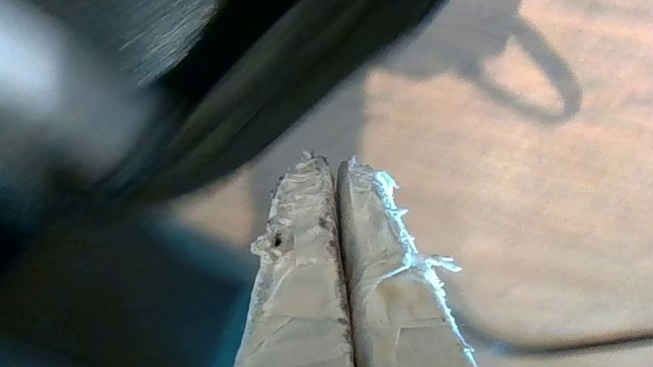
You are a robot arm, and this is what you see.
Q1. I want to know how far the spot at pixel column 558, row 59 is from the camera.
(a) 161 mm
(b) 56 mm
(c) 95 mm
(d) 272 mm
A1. d

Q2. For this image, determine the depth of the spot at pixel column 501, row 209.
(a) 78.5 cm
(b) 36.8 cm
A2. b

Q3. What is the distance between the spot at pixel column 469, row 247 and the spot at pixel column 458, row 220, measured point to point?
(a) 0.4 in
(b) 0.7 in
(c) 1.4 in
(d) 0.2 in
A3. c

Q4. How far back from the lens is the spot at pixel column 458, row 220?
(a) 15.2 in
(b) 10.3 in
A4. a

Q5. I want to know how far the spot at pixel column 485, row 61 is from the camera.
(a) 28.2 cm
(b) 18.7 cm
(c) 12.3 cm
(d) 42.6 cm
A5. a

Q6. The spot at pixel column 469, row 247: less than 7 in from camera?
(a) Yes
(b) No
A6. b

